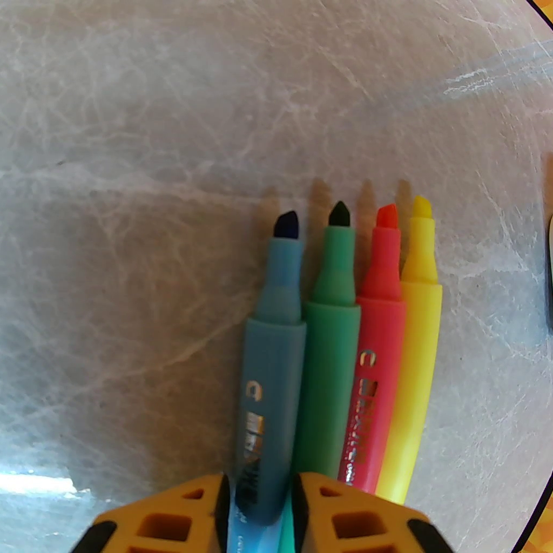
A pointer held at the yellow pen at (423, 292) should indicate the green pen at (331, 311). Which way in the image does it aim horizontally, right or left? Left.
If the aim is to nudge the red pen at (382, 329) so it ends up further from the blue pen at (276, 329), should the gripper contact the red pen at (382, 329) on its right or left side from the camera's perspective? Left.
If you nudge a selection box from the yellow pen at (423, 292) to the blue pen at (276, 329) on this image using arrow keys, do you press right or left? Left.
